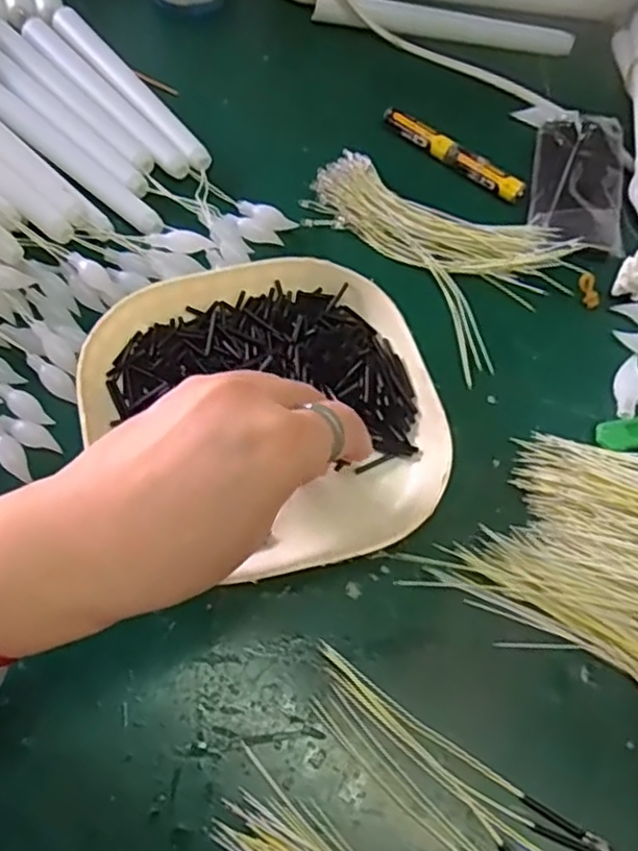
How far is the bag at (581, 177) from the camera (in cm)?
35.0
